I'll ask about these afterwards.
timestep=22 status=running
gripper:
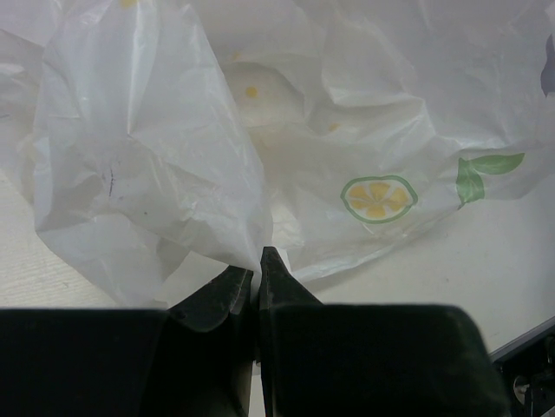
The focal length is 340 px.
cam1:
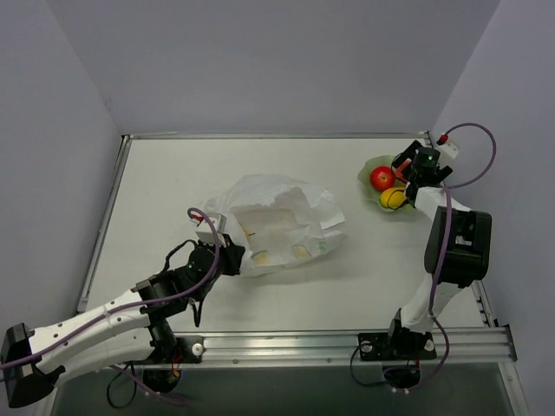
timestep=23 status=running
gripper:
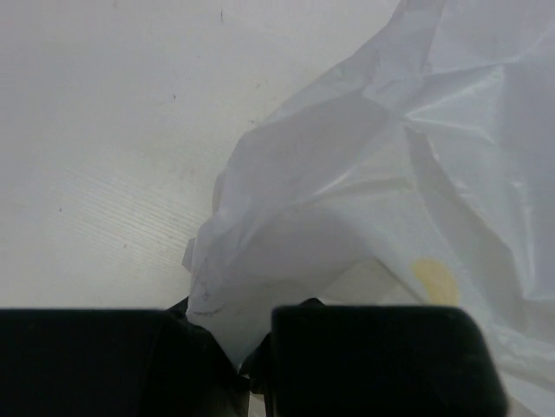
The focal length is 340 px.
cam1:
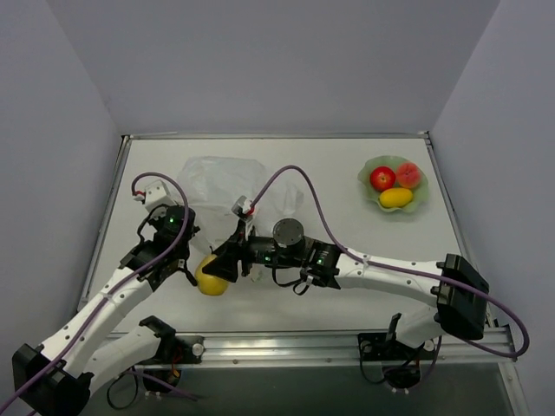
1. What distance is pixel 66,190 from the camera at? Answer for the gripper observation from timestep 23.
294 millimeters
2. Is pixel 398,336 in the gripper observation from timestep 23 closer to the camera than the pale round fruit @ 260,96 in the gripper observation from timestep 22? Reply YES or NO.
YES
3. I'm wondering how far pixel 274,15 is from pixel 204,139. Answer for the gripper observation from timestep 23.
181 millimeters
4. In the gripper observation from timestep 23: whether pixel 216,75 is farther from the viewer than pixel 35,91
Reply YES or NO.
YES
